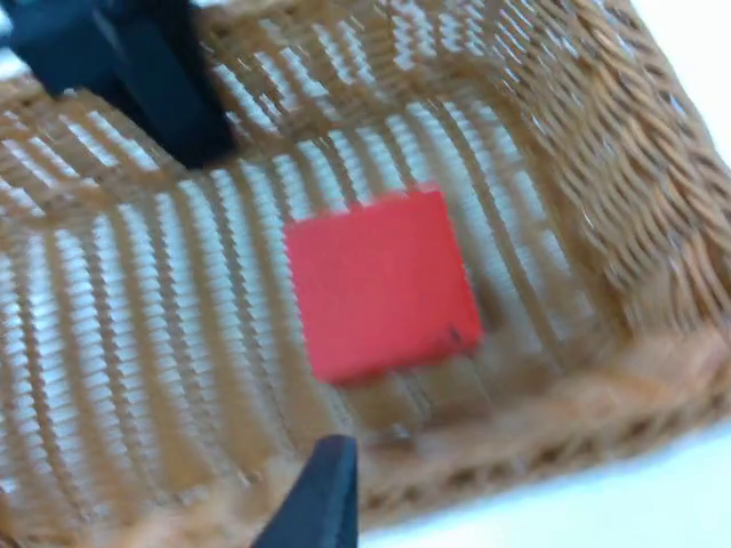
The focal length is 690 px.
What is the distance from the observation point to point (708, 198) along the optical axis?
8.82 inches

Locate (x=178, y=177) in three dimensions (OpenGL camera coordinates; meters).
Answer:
(-0.095, 0.059, -0.358)

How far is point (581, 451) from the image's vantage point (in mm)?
196

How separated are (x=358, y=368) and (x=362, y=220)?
0.151 ft

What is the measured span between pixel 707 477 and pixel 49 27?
334 mm

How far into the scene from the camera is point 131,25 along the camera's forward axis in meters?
0.22

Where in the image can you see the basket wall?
(594, 171)

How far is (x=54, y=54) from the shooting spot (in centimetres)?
21.0

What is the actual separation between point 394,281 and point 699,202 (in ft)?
0.34

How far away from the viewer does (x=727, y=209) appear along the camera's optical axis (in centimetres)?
22.0

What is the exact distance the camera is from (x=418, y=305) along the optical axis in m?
0.21

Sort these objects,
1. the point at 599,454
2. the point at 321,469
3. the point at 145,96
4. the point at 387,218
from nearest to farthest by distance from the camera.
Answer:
the point at 321,469
the point at 599,454
the point at 387,218
the point at 145,96

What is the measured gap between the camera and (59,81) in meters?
0.22

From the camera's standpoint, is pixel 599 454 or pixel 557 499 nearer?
pixel 599 454

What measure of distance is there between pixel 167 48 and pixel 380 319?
0.12 m

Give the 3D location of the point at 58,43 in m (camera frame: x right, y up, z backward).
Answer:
(-0.091, 0.074, -0.208)

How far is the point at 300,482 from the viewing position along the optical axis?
0.10 meters

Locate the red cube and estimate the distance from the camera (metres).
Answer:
(383, 280), 0.213 metres

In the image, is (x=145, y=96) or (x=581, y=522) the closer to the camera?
(x=145, y=96)
